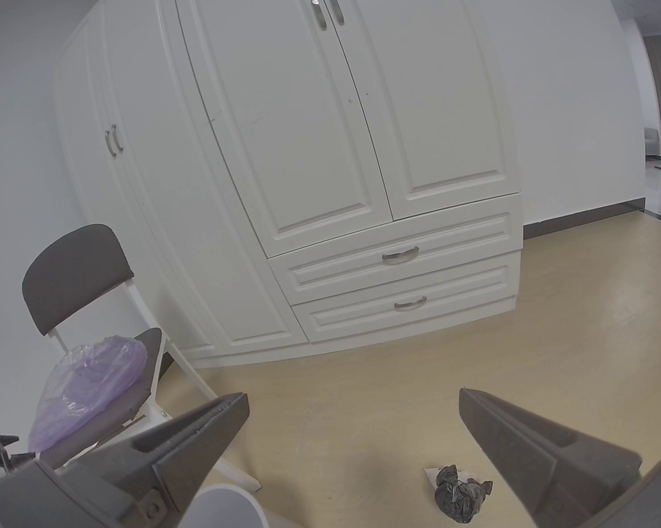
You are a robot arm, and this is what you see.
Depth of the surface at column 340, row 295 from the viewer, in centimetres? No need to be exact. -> 75
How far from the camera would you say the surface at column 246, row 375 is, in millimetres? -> 914
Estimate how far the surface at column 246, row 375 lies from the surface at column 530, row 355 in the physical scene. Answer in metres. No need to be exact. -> 1.07
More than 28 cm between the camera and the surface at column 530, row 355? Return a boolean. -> True
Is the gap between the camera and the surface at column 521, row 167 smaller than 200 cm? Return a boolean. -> True
